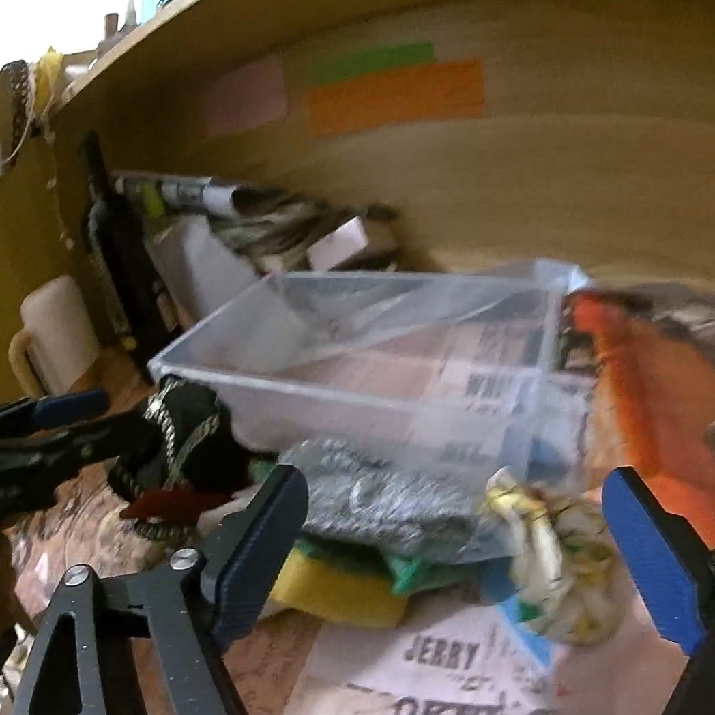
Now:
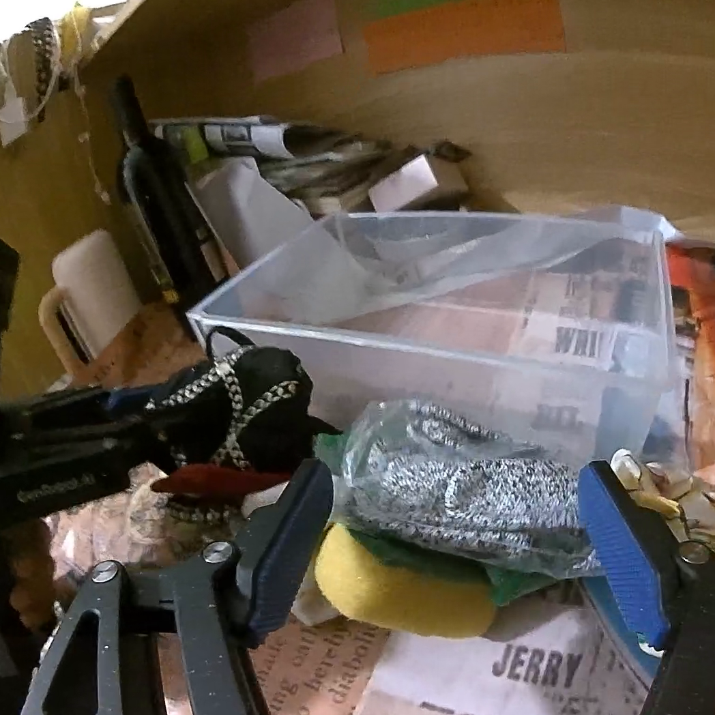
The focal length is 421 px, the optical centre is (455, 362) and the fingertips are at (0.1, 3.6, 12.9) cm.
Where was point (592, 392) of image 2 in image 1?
[495, 429]
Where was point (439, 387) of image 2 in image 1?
[363, 428]
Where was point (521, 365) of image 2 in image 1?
[435, 407]
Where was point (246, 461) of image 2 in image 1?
[193, 486]
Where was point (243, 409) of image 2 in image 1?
[180, 441]
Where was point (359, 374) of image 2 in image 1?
[294, 417]
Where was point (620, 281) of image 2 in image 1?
[531, 329]
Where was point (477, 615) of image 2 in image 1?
[391, 611]
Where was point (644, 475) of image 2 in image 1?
[518, 489]
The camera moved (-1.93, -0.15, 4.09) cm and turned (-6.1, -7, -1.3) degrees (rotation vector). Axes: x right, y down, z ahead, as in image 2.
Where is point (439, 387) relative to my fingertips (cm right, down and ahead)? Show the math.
Match in image 1: (363, 428)
Lens distortion: too large to triangulate
Depth by eye ≈ 17.8 cm
Right of the camera = (x − centre x) × depth ÷ focal length = (439 − 455) × 17.8 ÷ 421 = -0.7 cm
Down from the camera = (y − centre y) × depth ÷ focal length = (387 − 362) × 17.8 ÷ 421 = 1.1 cm
From the fingertips = (right, down, depth) − fingertips = (-0.7, 1.1, 17.8) − (0.1, 3.6, 12.9) = (-0.8, -2.5, 4.9) cm
Between the fingers? no
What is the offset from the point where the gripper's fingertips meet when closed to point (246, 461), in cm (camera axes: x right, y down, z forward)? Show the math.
Match in image 1: (193, 486)
Lens distortion: too large to triangulate
Depth by eye ≈ 16.0 cm
Right of the camera ≈ -8.9 cm
Down from the camera ≈ 4.2 cm
From the fingertips = (right, down, depth) − fingertips = (-8.9, 4.2, 16.0) − (0.1, 3.6, 12.9) = (-9.0, 0.6, 3.1) cm
Between the fingers? no
